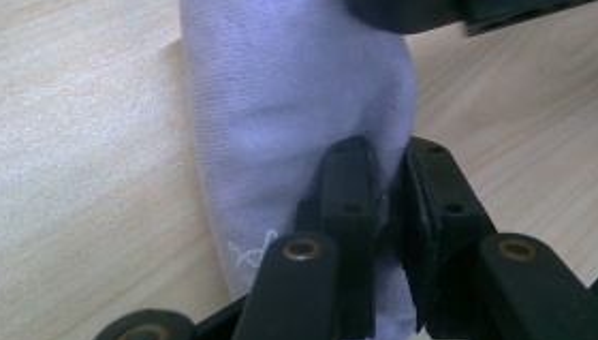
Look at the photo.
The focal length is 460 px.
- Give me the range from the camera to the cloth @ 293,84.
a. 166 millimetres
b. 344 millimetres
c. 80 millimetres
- c. 80 millimetres
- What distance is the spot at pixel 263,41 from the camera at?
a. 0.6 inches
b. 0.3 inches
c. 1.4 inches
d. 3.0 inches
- d. 3.0 inches
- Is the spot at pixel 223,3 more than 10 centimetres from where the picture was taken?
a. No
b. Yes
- a. No
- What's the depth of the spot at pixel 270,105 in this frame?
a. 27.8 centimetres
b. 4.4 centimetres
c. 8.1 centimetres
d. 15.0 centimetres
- c. 8.1 centimetres
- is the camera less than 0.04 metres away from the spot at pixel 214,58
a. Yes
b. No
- b. No
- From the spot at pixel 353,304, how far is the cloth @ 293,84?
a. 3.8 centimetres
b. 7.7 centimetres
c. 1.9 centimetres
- a. 3.8 centimetres
